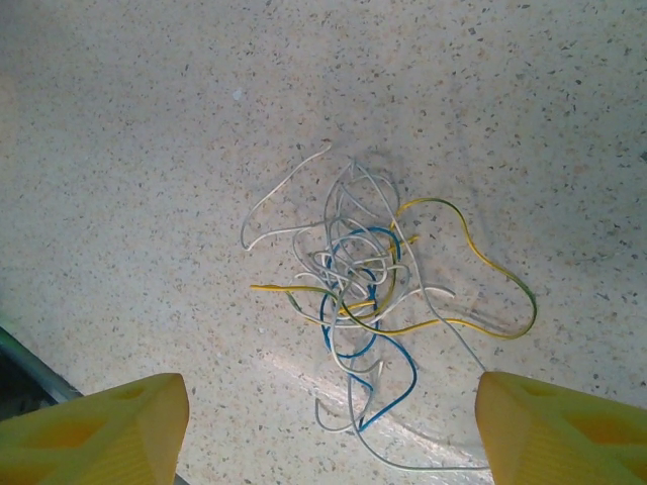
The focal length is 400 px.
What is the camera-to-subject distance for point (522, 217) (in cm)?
20.3

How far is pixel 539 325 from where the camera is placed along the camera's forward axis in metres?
0.195

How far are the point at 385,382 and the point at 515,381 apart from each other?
0.500ft

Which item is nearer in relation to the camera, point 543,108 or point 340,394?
point 543,108

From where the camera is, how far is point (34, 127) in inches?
16.39

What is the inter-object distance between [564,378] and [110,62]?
43.4 cm

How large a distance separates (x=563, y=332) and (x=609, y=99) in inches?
4.57

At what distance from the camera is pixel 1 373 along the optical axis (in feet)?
1.267

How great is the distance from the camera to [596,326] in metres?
0.185

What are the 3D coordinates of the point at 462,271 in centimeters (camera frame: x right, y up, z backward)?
(7.4, -1.3, -21.4)

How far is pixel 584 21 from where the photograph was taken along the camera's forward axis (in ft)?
0.651

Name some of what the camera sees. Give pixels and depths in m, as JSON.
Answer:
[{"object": "bare speckled table", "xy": [152, 152], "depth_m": 0.331}]

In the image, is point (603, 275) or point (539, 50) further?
point (539, 50)

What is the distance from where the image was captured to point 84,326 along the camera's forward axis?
0.349 meters

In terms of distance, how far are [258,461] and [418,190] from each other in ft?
0.660

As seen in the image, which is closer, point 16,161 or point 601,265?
point 601,265

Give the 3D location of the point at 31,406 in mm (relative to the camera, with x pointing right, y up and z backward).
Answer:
(-273, -149, -364)

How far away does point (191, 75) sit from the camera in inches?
12.55
